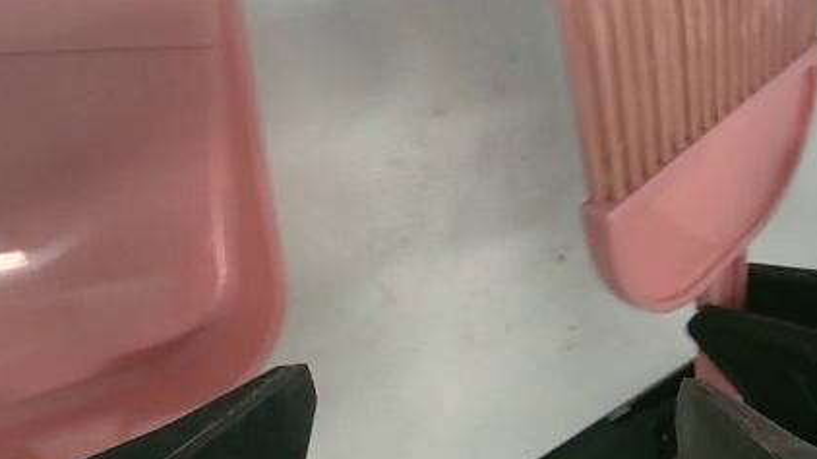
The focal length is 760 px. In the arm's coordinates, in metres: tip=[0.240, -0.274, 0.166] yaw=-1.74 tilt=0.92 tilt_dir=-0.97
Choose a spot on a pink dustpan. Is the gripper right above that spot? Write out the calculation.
Pink dustpan: pixel (91, 277)
Spot straight below the gripper: (198, 254)
Gap right in the image: about -0.033 m
Gap up in the image: about -0.002 m
Image right, in the arm's axes = (cos(yaw), sin(yaw)) = (cos(-1.74), sin(-1.74)) = (-0.168, -0.986)
Image up, in the arm's axes = (-sin(yaw), cos(yaw)) = (0.986, -0.168)
Move = gap right * image right + gap up * image up = -0.033 * (-0.168, -0.986) + (-0.002) * (0.986, -0.168) = (0.004, 0.033) m
New position = tip + move = (0.240, -0.274) + (0.004, 0.033) = (0.244, -0.241) m
Length of the move = sqrt(0.004^2 + 0.033^2) = 0.033 m
Lined up (within 0.02 m)? 0.033 >= 0.02, so no
